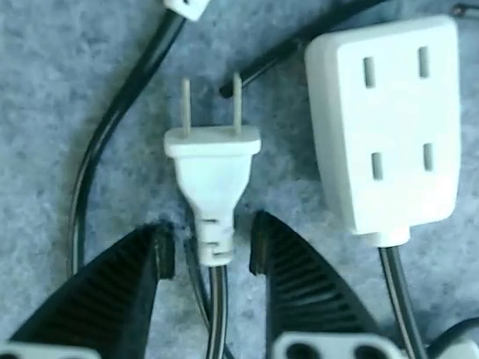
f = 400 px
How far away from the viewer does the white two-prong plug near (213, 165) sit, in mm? Somewhere near 100 mm.
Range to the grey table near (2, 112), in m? 0.102 m, roughly.
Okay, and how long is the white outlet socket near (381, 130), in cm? Estimated 5.5 cm.
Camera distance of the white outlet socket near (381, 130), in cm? 9.0 cm.
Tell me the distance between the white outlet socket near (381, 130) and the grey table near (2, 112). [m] ~0.092 m
